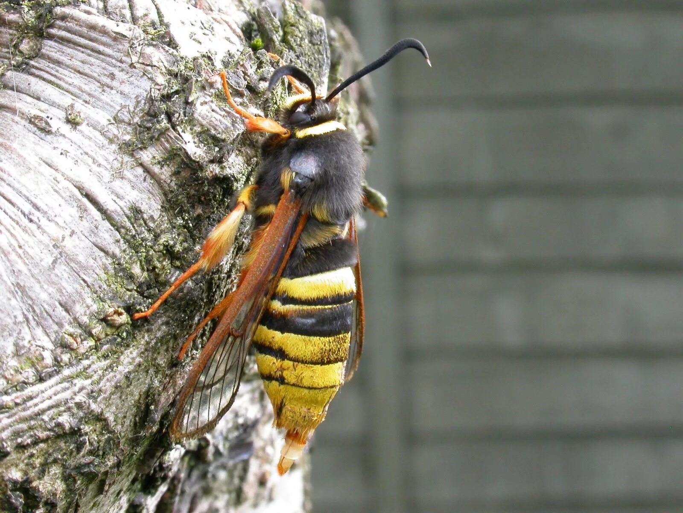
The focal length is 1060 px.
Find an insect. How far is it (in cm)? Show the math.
Location: (287, 271)
Edge pixels: (280, 473), (399, 42)
Span in the image = √((399 − 280)² + (473 − 42)²) = 447 px
Real span ≈ 2.8 cm
Depth = focal length × real span / span in the image = 1060 × 2.8 / 447 = 6.6 cm
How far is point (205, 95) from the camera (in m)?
0.059
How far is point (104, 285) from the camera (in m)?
0.056
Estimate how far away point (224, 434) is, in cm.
7.0
